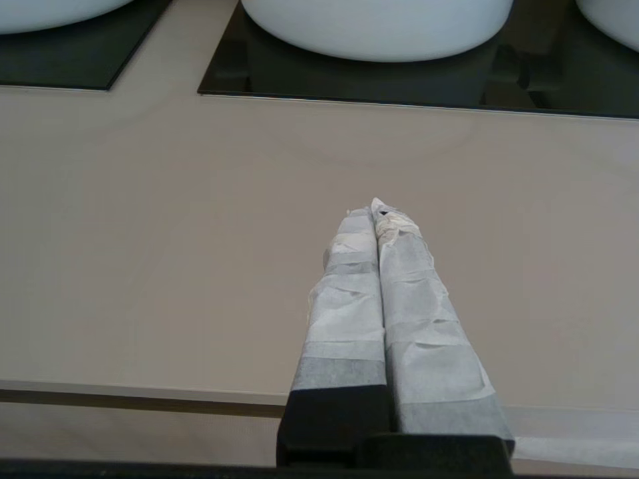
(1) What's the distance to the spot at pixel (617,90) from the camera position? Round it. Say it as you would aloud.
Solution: fifteen inches
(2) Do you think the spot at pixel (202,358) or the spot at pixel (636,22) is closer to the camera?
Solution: the spot at pixel (202,358)
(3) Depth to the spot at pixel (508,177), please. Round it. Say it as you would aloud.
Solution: thirteen inches
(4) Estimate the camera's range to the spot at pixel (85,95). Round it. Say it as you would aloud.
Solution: sixteen inches
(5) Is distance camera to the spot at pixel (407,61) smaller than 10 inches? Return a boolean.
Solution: false
